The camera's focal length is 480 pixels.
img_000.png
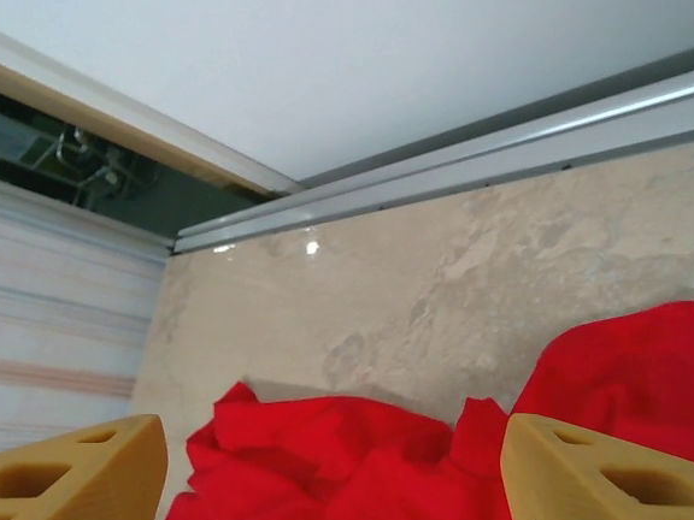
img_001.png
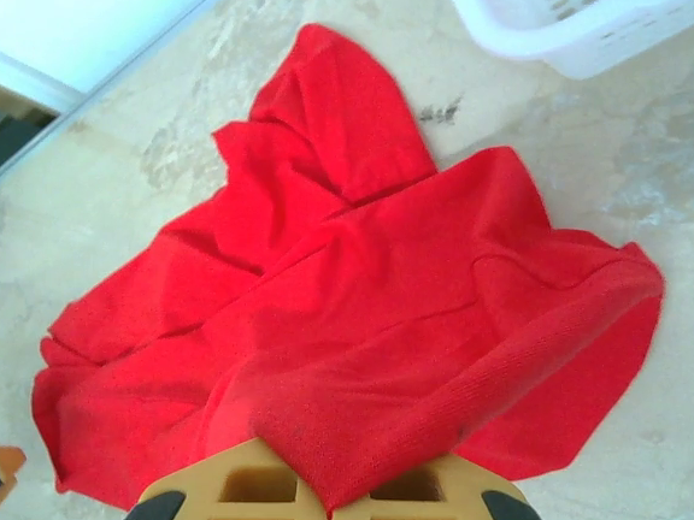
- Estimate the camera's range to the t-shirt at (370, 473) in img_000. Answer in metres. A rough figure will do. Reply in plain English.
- Depth: 0.33 m.
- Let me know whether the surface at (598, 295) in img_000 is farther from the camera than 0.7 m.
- No.
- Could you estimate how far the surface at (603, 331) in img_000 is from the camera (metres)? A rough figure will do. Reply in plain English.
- About 0.27 m.
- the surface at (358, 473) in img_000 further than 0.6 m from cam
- No.
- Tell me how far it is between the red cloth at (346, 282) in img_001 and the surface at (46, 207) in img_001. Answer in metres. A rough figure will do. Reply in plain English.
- It's about 0.52 m.
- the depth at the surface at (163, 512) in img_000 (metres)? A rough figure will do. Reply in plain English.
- 0.56 m, roughly.
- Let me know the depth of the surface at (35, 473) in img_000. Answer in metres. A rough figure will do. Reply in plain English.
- The surface at (35, 473) in img_000 sits about 0.07 m away.
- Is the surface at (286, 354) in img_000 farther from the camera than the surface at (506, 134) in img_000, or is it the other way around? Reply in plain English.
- I think the surface at (286, 354) in img_000.
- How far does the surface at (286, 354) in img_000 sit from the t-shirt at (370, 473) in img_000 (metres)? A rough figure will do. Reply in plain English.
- About 0.18 m apart.
